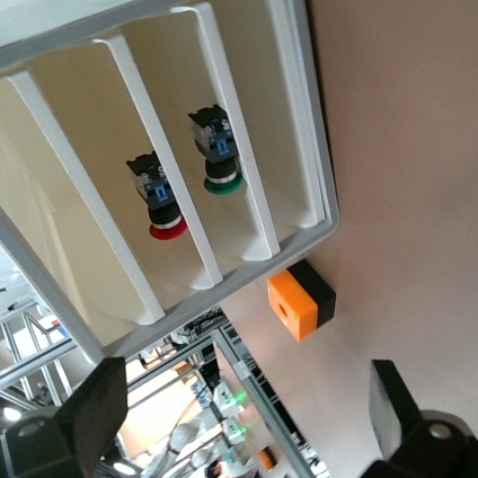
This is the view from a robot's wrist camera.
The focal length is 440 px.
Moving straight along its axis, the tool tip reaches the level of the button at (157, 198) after 0.229 meters.
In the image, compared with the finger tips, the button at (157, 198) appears higher.
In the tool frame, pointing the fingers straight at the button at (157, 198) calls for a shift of 0.095 meters to the left and 0.061 meters up.
